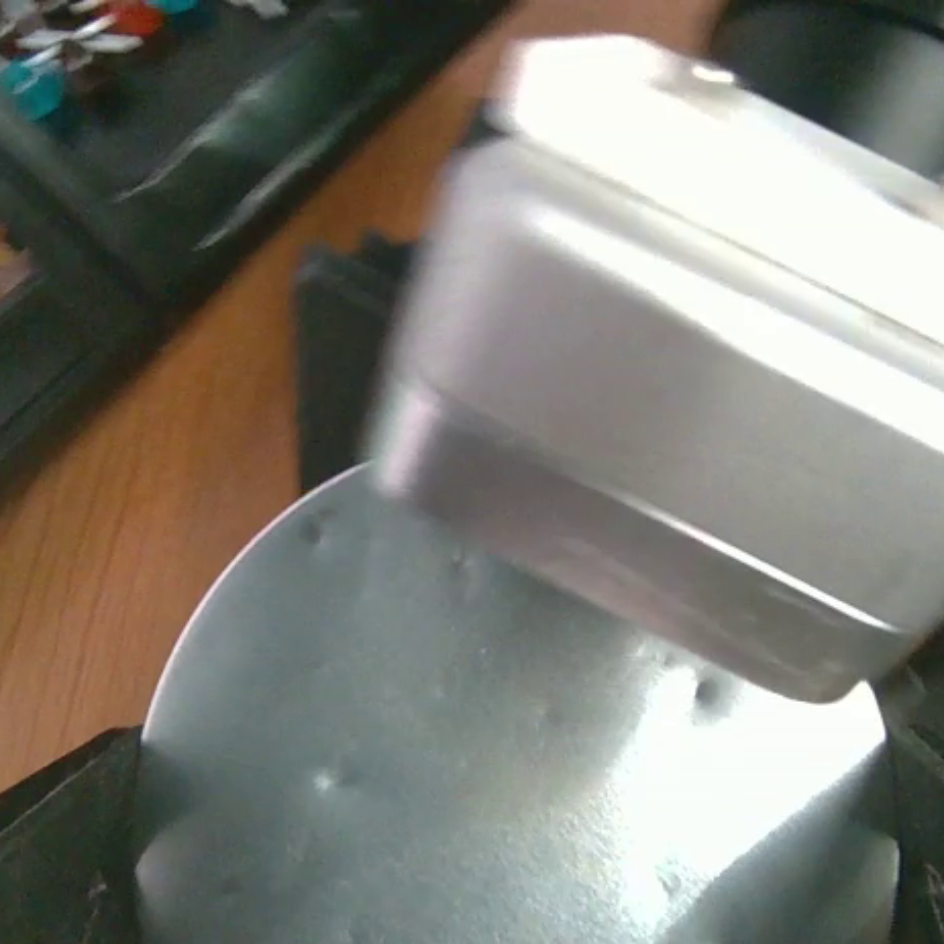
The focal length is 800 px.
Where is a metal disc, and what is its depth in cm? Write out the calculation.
Position in the image: (423, 765)
Endpoints: (147, 724), (881, 724)
Apparent size = 881 − 147 = 734 px
Actual size ≈ 8.0 cm
Distance from the camera = focal length × actual size / apparent size = 800 × 8.0 / 734 = 8.7 cm
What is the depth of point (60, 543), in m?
0.198
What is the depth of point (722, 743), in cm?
8.5
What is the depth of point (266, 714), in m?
0.087
